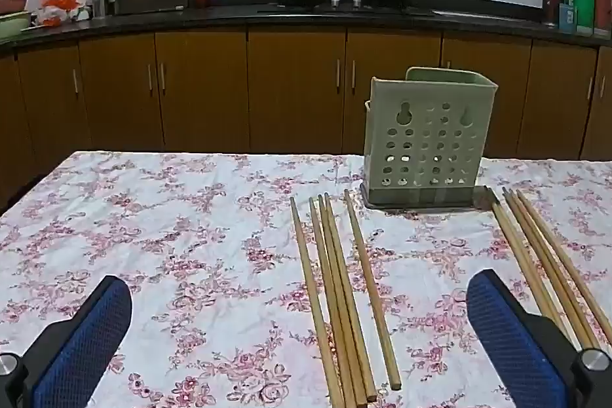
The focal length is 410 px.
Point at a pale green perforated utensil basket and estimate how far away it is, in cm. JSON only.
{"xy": [430, 121], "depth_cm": 38.9}
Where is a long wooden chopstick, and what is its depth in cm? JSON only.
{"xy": [299, 230], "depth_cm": 38.5}
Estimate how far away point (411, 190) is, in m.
0.423
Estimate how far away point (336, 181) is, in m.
0.490
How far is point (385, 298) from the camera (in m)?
0.301
